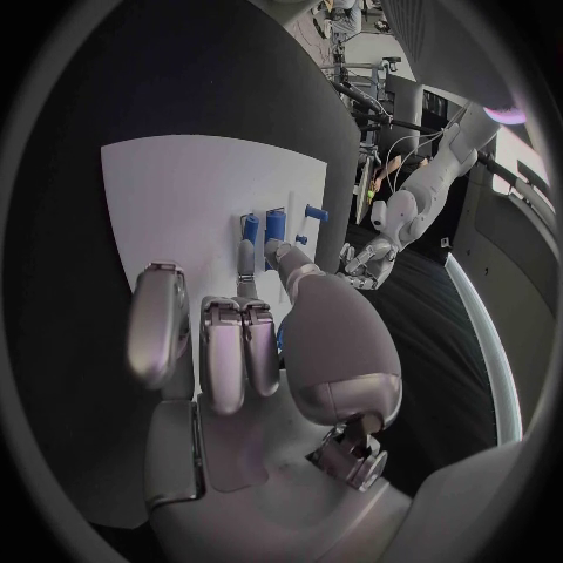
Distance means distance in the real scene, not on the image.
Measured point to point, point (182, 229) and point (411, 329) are 129.0 cm apart.
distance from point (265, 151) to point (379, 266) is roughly 33.0 cm
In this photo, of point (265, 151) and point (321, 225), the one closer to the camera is point (265, 151).
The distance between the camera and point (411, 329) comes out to 85.2 cm.
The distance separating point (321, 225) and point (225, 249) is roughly 31.0 cm.
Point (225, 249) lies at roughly 16.9 cm from the camera.
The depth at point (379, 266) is 33.9 cm.
